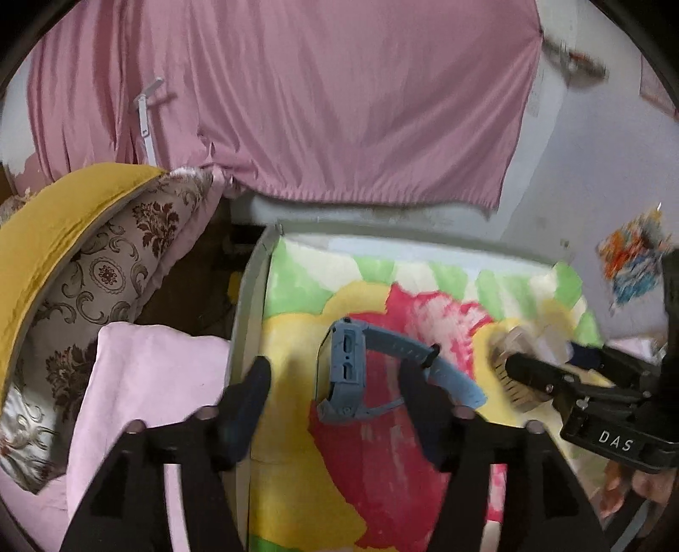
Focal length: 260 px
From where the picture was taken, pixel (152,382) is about 13.0 centimetres away.
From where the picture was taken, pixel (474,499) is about 4.0 centimetres away.
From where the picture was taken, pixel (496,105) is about 65.9 centimetres away.
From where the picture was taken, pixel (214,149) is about 83.8 centimetres away.
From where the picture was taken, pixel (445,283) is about 22.5 centimetres away.
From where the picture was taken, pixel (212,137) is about 81.0 centimetres away.
